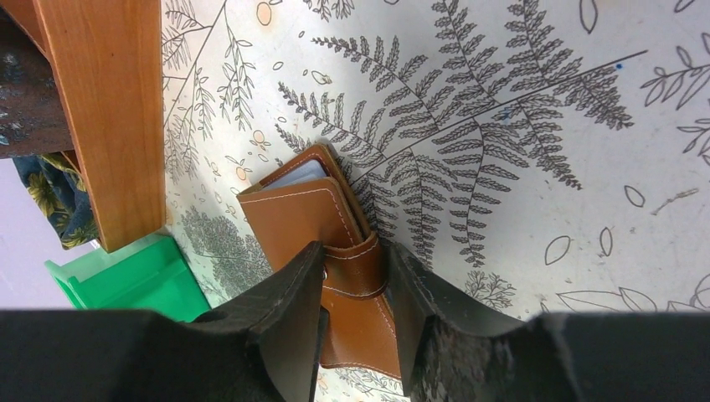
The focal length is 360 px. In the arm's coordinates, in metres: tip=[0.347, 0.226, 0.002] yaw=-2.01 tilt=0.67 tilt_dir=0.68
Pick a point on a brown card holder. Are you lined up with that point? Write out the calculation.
Brown card holder: pixel (309, 211)
Going straight down, the gripper lands at: (356, 249)
Offset right in the image ≈ -0.022 m
Offset up in the image ≈ 0.013 m
Image right, in the arm's axes = (cos(yaw), sin(yaw)) = (cos(-2.01), sin(-2.01)) = (-0.425, -0.905)
Image up, in the arm's axes = (-sin(yaw), cos(yaw)) = (0.905, -0.425)
Move = offset right × image right + offset up × image up = -0.022 × (-0.425, -0.905) + 0.013 × (0.905, -0.425) = (0.021, 0.014) m
Goal = tip + move = (0.347, 0.226) + (0.021, 0.014) = (0.368, 0.240) m
Distance to move = √(0.021² + 0.014²) = 0.025 m
Lined up (within 0.02 m)? 0.025 ≥ 0.02, so no
